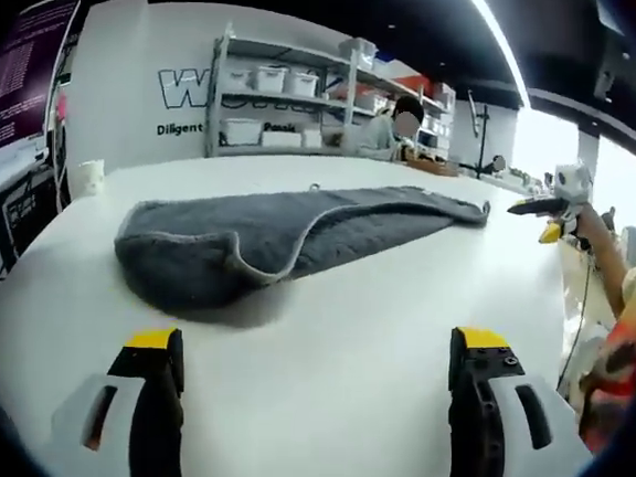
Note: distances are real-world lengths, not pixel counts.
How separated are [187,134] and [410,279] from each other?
2.675 m

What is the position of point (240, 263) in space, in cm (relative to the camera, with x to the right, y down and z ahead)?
(-5.2, 1.7, 15.1)

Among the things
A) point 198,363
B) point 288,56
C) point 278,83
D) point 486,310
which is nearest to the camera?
point 198,363

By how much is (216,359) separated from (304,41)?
340.5 cm

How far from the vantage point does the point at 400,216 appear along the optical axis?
372 millimetres

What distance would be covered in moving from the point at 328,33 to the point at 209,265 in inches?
143.77

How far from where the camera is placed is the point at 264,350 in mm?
134

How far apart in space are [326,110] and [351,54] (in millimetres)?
938

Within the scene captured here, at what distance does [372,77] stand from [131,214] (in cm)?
329.7

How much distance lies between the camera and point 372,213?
36.5 centimetres

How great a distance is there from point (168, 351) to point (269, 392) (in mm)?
60

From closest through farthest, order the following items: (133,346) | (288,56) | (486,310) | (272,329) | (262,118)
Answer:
(133,346)
(272,329)
(486,310)
(288,56)
(262,118)

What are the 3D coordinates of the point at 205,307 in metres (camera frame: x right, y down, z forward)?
(-0.085, 0.053, 0.159)

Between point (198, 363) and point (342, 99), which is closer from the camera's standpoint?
point (198, 363)

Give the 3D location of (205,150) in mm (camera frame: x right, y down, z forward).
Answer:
(-1262, -978, 2286)

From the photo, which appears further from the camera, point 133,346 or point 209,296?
point 209,296

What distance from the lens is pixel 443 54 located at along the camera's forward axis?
269.5 centimetres

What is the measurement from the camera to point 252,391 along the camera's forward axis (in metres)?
0.105

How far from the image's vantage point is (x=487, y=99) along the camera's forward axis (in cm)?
371.0

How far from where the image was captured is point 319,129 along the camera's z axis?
2.655 metres

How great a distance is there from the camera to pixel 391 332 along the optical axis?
0.158 metres

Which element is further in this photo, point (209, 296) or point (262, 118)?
point (262, 118)

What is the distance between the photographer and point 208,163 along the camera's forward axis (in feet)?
2.526
